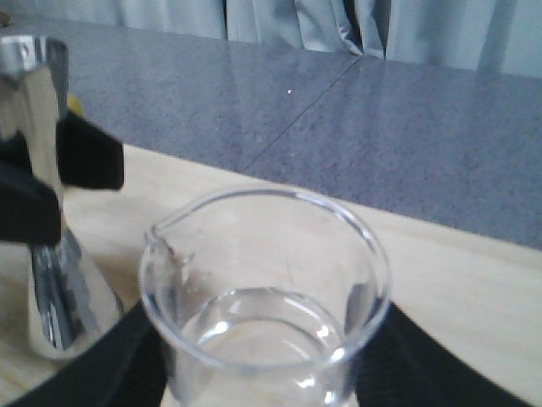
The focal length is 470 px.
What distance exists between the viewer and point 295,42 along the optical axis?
2.065 feet

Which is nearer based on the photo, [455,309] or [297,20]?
[455,309]

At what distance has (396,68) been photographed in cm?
55.4

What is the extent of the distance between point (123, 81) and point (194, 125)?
154 mm

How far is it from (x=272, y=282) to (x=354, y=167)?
0.832 feet

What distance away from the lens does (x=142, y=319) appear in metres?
0.096

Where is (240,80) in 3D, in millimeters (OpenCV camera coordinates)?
(-35, -140, 539)

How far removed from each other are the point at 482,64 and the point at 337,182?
1.012ft

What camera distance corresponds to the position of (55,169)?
0.165 meters

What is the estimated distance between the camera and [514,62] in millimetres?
539

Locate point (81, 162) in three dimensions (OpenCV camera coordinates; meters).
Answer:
(-0.074, -0.016, 0.184)

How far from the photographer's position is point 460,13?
0.533 m

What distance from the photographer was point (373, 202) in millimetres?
338

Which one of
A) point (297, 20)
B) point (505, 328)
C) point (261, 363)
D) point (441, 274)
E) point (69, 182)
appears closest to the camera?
point (261, 363)

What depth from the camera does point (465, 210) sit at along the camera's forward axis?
1.068 ft

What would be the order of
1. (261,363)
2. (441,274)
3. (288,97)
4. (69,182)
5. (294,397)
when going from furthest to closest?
1. (288,97)
2. (441,274)
3. (69,182)
4. (261,363)
5. (294,397)

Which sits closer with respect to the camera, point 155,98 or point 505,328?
point 505,328

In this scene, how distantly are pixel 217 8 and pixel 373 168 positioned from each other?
0.404 metres

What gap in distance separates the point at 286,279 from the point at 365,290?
0.037 m

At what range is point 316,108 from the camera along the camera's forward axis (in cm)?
47.4

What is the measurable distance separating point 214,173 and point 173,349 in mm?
261

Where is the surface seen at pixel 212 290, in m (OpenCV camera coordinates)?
(-0.016, 0.024, 0.132)

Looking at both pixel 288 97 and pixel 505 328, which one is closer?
pixel 505 328
